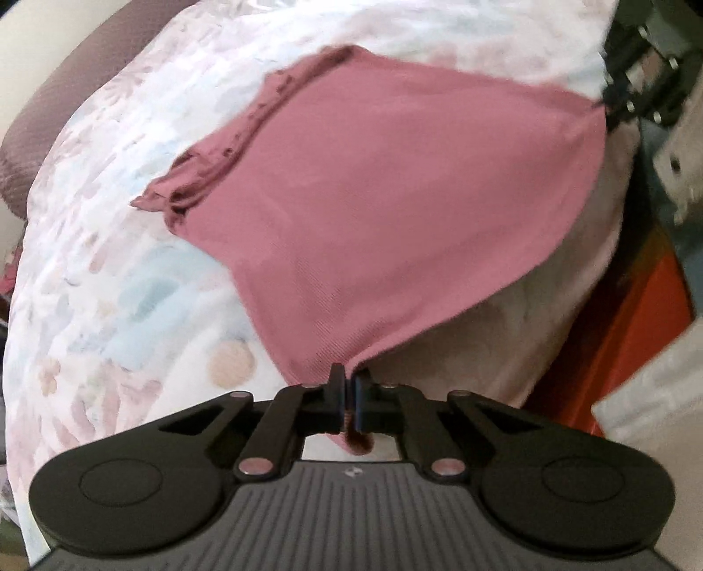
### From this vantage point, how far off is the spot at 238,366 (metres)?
0.207 m.

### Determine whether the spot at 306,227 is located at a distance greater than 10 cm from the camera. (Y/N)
Y.

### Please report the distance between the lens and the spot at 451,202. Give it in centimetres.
20.2 cm.

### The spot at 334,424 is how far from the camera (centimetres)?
9.5 cm.

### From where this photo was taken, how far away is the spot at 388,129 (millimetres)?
268 mm.

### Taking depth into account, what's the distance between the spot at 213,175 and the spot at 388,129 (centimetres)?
21.5 cm.

